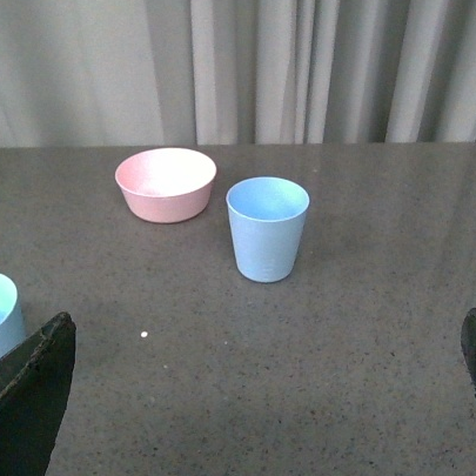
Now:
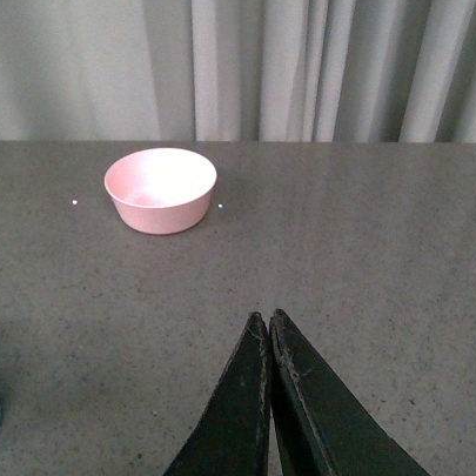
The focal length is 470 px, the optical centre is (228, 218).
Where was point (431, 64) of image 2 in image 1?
[410, 68]
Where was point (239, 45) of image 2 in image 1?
[234, 55]
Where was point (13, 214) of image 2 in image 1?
[32, 209]
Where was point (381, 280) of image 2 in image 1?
[366, 257]
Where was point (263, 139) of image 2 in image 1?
[259, 141]
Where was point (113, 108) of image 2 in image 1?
[120, 115]
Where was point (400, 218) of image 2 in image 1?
[384, 205]
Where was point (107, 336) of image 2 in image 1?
[121, 307]
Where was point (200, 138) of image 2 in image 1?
[201, 142]
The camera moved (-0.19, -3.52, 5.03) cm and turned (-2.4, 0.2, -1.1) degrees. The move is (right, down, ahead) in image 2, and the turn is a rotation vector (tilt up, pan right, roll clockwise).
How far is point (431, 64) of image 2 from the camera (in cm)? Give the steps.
In image 1: (410, 68)
Lens distortion: small
Corrected for the turn = (410, 68) rotated by (2.4, -0.2, 1.1) degrees = (414, 50)
Disparity in x = 414 - 431 = -17 px
Pixels from centre = 414 - 228 = 186 px
Depth = (focal length · move right - pixels from centre · move ahead) / disparity = (470 · (-0.19) - 186 · 5.03) / (-17) = (-89.3 - 935.58) / (-17) = -1024.88 / (-17) = 60.3 cm
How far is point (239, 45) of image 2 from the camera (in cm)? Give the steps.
In image 1: (234, 55)
Lens distortion: small
Corrected for the turn = (234, 55) rotated by (2.4, -0.2, 1.1) degrees = (236, 33)
Disparity in y = 33 - 45 = -12 px
Pixels from centre = 33 - 218 = -185 px
Depth = (focal length · move down - pixels from centre · move ahead) / disparity = (470 · (-3.52) - (-185) · 5.03) / (-12) = (-1654.4 - (-930.55)) / (-12) = -723.85 / (-12) = 60.3 cm
